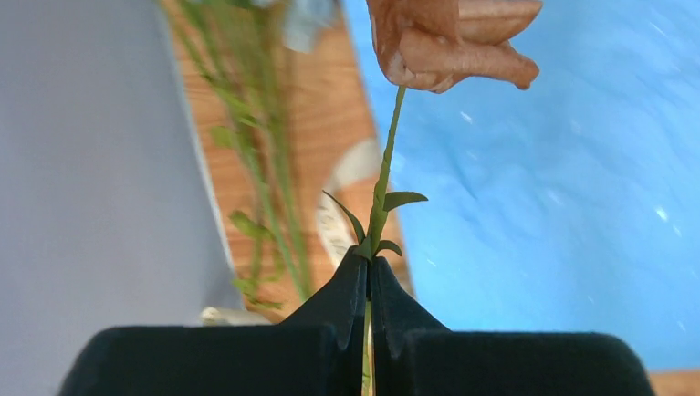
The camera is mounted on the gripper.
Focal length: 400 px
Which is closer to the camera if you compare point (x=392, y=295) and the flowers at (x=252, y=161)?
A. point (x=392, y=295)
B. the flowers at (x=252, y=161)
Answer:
A.
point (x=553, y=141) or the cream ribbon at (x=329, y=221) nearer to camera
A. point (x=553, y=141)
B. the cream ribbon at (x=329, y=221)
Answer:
A.
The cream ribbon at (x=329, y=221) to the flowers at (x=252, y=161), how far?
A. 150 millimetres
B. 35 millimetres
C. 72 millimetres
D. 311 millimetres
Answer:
C.
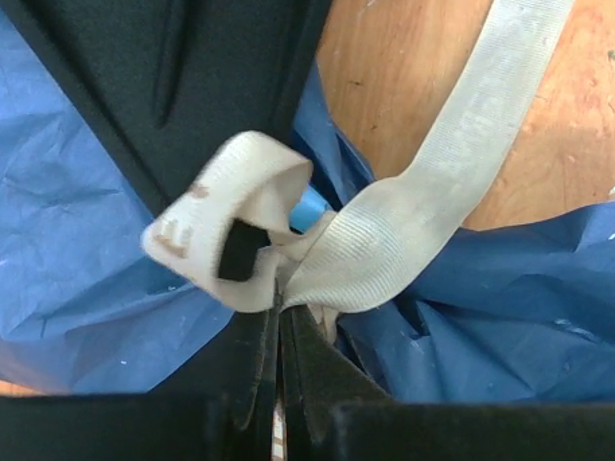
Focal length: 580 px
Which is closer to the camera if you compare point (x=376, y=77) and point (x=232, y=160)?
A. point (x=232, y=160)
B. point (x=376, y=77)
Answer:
A.
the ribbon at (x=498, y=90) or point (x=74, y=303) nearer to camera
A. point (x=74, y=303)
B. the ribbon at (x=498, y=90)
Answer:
A.
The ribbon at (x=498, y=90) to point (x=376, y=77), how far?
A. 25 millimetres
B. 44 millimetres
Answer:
B.
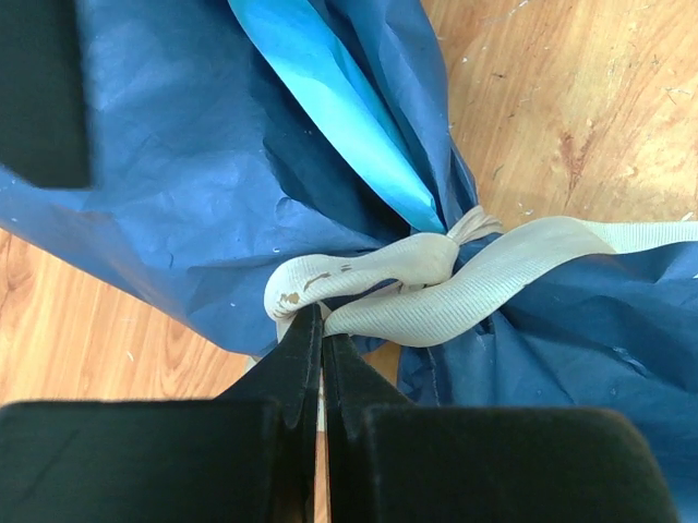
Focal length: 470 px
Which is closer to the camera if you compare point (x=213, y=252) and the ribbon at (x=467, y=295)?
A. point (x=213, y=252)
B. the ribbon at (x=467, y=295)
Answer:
B.
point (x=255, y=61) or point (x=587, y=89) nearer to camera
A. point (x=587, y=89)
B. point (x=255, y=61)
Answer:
B.
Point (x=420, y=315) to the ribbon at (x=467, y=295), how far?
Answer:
13 millimetres
